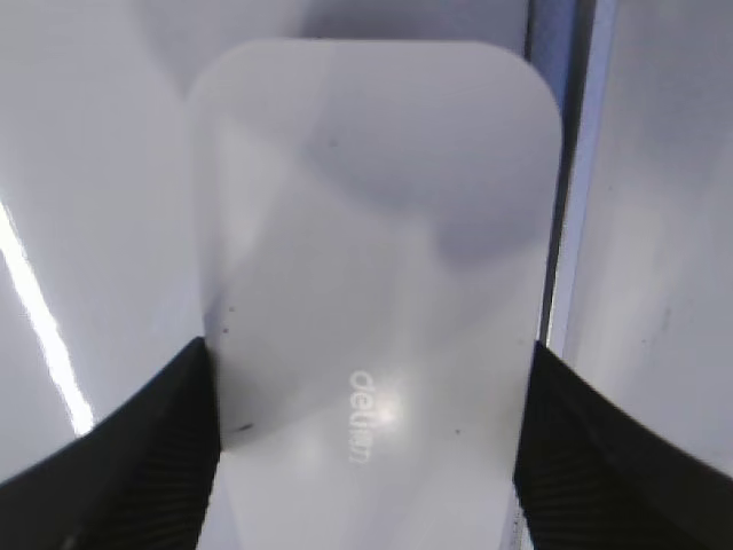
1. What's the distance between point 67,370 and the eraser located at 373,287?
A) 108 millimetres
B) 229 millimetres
A
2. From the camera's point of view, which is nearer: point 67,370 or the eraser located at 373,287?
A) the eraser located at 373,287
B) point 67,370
A
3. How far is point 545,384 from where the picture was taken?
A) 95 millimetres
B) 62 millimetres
A
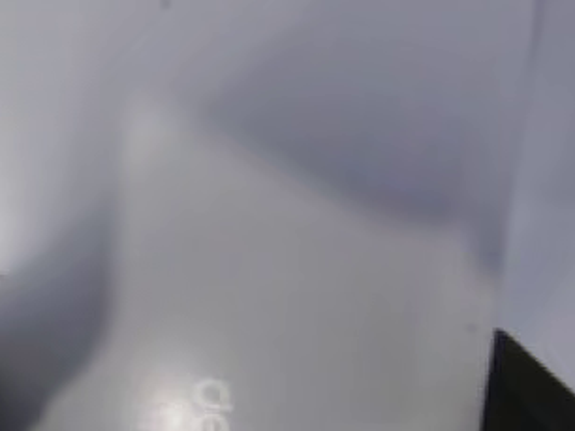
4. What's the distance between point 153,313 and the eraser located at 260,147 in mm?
23 millimetres.
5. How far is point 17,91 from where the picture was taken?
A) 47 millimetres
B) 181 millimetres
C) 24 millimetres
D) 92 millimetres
D
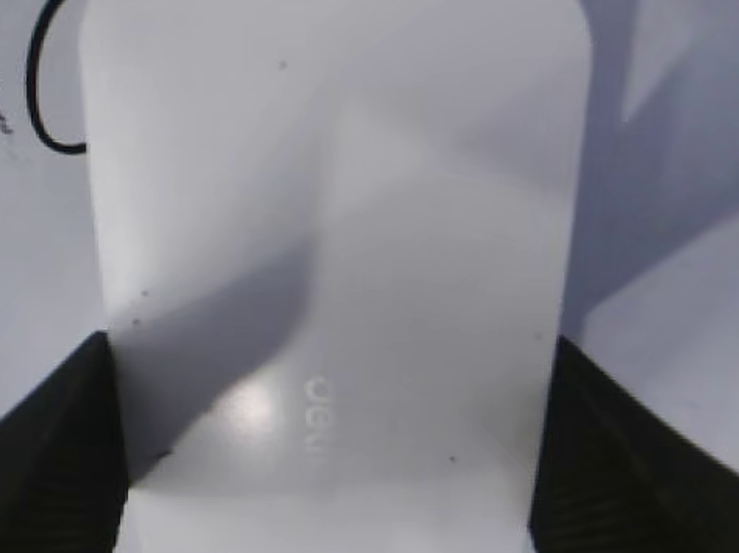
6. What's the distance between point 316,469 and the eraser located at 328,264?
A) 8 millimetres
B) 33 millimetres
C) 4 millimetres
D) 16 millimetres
B
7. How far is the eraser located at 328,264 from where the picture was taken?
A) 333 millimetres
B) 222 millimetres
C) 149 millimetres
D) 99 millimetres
D
